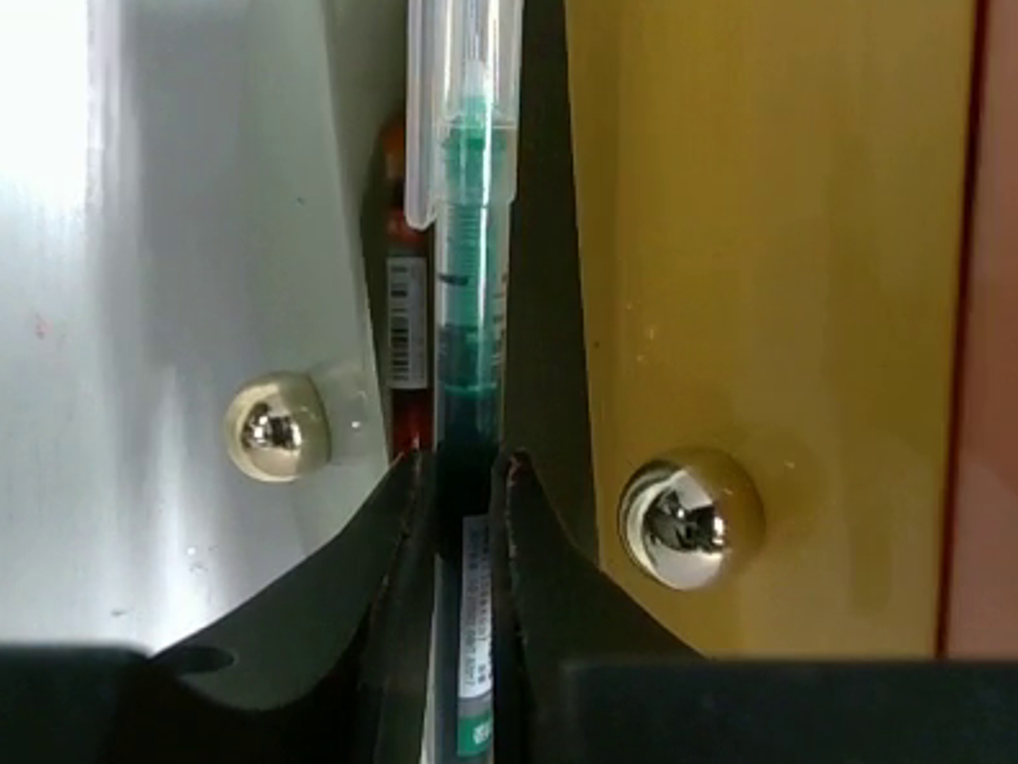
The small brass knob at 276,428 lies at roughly 0.202 m from the camera.
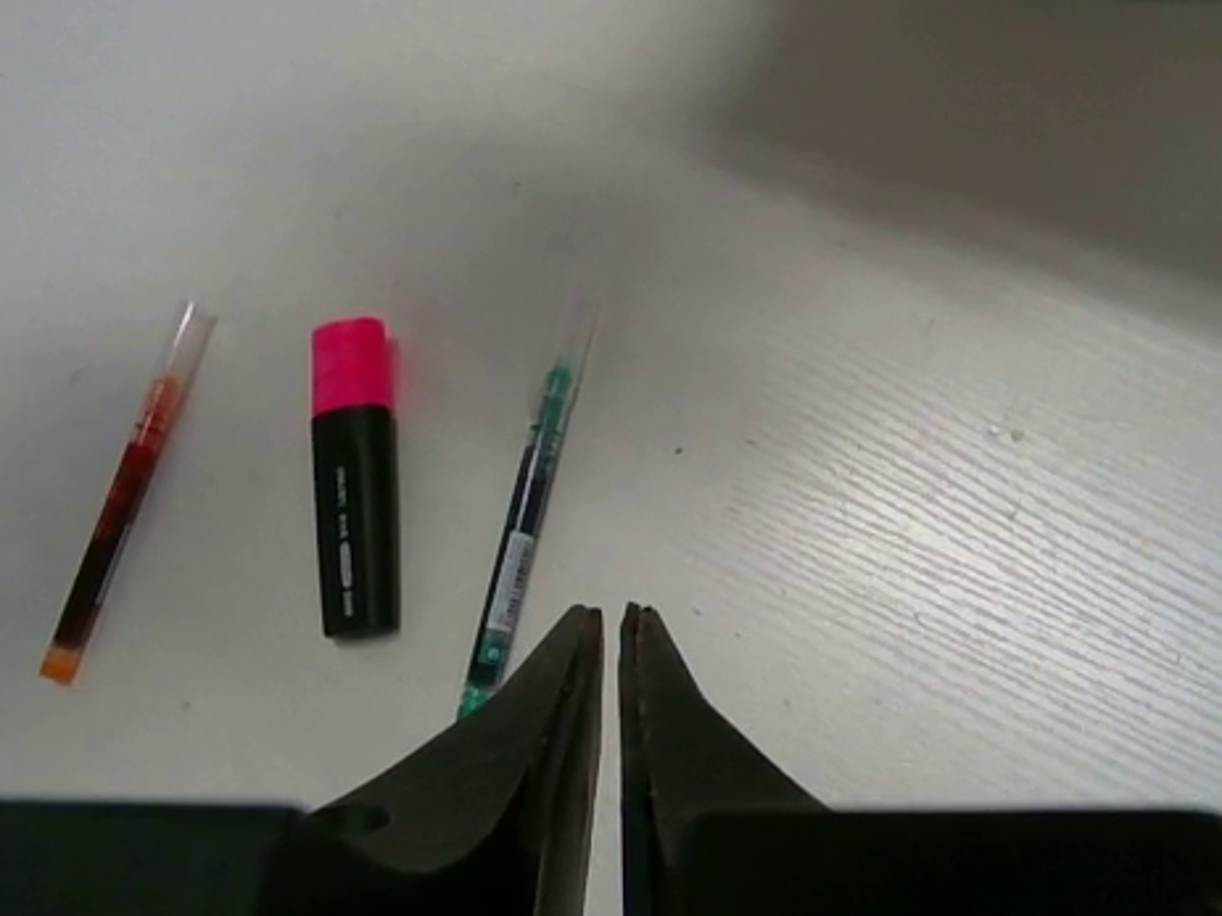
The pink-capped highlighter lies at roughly 0.339 m from the camera.
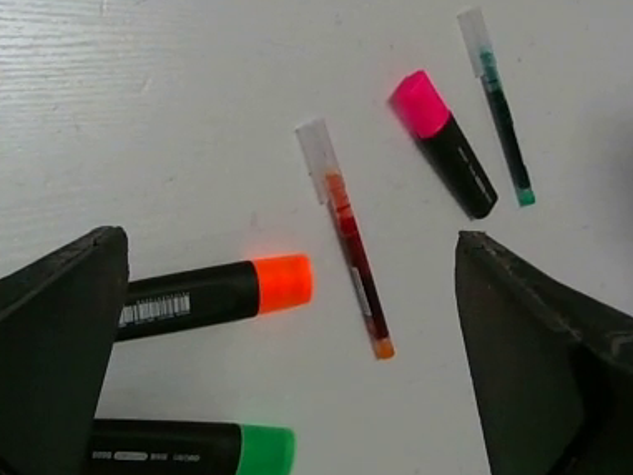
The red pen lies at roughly 0.350 m from the camera.
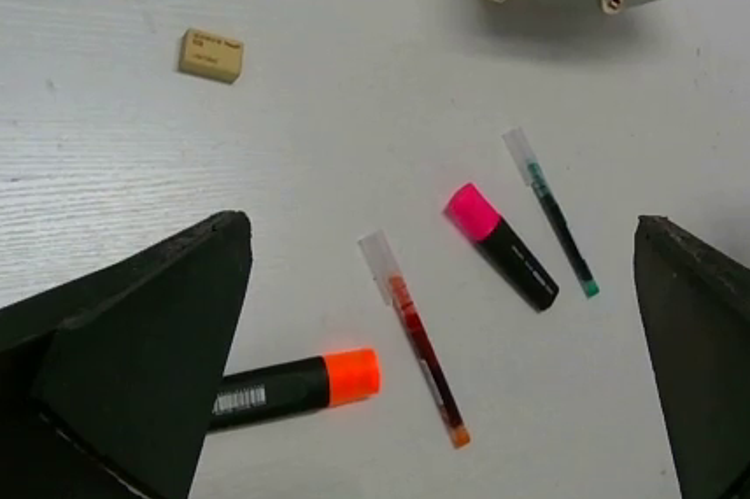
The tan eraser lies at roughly 0.390 m from the camera.
